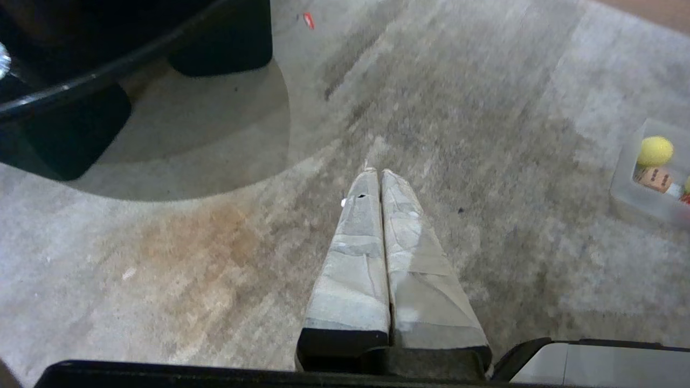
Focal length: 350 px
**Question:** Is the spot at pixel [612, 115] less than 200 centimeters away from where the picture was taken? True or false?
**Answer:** true

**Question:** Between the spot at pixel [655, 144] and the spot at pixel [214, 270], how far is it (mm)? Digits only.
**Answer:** 950

